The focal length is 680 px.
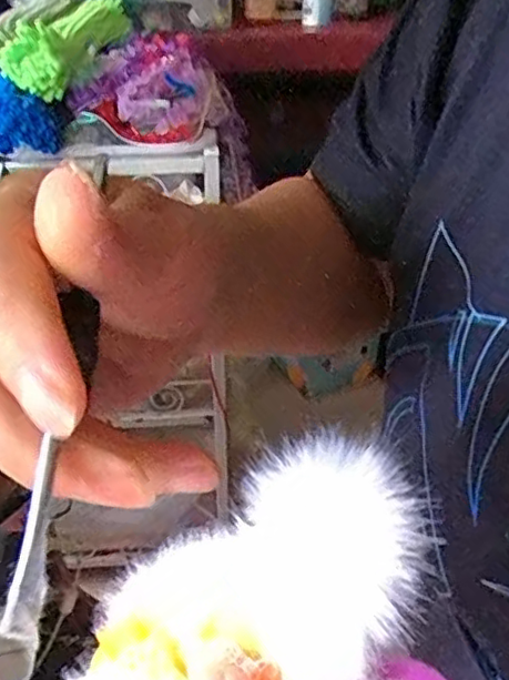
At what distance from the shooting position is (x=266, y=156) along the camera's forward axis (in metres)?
1.09

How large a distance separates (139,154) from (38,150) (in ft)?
0.34

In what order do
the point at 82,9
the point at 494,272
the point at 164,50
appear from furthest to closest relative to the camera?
the point at 82,9 > the point at 164,50 > the point at 494,272

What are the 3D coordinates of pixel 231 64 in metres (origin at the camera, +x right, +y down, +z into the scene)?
(-0.036, -0.411, 1.026)

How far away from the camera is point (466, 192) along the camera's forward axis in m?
0.25

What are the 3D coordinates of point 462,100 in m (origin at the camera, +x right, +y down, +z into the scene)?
(0.075, -0.087, 0.252)

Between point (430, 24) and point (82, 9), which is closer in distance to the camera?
point (430, 24)

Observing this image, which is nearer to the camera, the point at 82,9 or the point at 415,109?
the point at 415,109

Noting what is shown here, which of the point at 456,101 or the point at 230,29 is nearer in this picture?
the point at 456,101

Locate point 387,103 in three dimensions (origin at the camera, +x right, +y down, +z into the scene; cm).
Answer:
(5.7, -10.2, 29.9)

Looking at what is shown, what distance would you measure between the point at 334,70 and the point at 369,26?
9.2cm

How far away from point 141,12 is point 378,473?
962 mm

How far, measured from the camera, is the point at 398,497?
13.2 cm

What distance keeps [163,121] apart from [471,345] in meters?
0.55

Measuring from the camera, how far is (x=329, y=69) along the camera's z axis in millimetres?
1102

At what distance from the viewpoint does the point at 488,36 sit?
0.24 meters

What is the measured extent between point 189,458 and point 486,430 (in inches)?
4.36

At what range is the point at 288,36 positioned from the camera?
3.522 feet

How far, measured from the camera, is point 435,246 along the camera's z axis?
25.6 cm

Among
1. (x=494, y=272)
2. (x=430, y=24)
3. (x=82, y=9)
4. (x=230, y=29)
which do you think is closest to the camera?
(x=494, y=272)

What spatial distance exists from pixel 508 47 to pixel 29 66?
57.9cm

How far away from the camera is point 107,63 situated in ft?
2.44

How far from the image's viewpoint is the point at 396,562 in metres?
0.13
